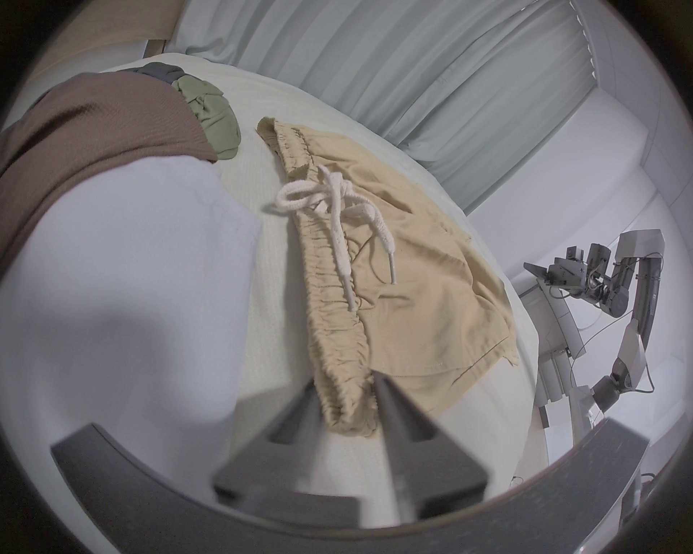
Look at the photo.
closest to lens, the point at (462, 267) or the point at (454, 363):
the point at (454, 363)
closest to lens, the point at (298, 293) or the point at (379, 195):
the point at (298, 293)
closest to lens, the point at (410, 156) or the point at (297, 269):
the point at (297, 269)
